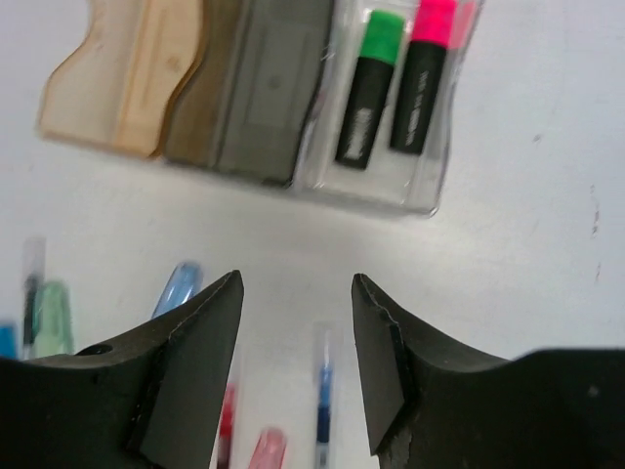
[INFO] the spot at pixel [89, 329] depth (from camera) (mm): 293
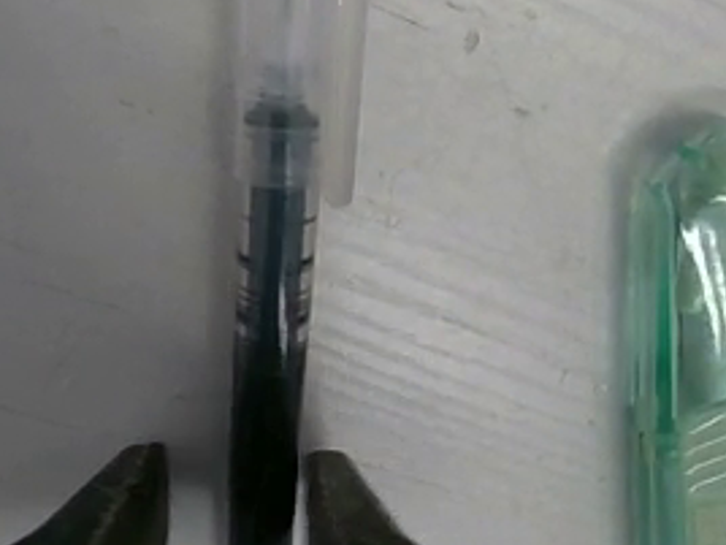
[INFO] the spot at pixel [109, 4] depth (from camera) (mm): 122
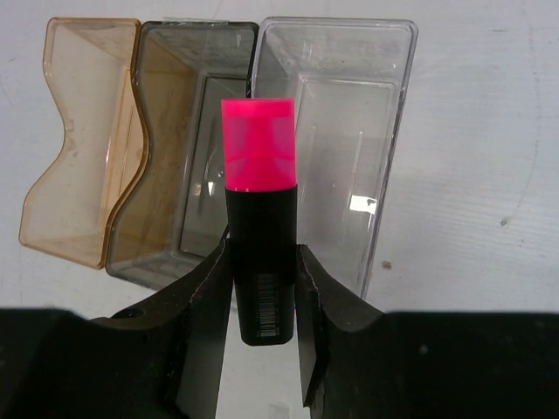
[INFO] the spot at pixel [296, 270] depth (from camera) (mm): 130
